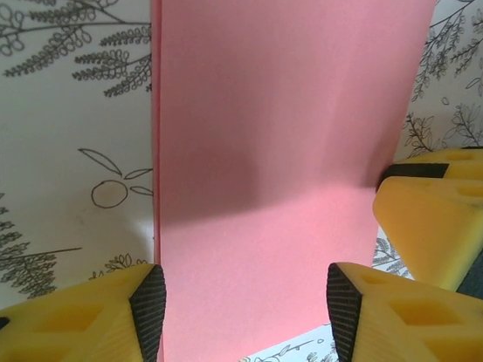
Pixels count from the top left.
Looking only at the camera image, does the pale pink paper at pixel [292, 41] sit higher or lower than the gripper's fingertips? Higher.
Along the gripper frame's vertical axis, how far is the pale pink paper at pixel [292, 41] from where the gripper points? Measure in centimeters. Up 5.9 cm.
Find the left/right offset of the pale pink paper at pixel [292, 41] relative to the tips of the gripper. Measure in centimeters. Right 1.3 cm.
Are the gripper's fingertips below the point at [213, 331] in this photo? No.
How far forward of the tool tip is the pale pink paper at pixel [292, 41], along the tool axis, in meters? 0.029 m.
